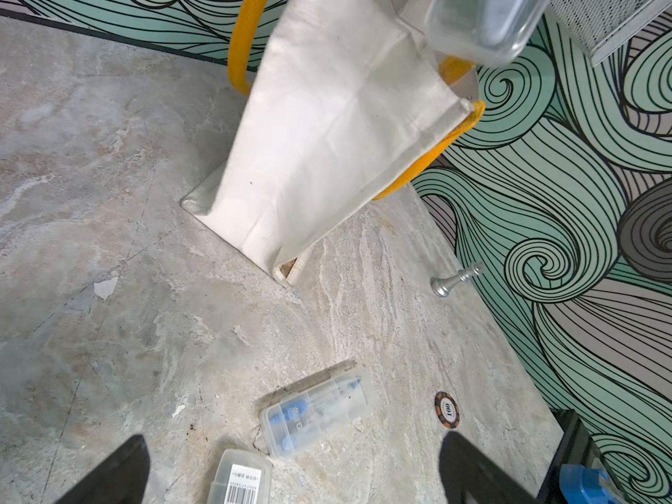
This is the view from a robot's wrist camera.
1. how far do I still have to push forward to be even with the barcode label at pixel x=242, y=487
6.6 centimeters
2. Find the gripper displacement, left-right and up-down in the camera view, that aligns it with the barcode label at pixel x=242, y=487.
left 3.8 centimeters, down 14.2 centimeters
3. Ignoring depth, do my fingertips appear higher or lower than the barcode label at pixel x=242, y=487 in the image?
higher
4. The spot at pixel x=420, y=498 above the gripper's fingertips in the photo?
no
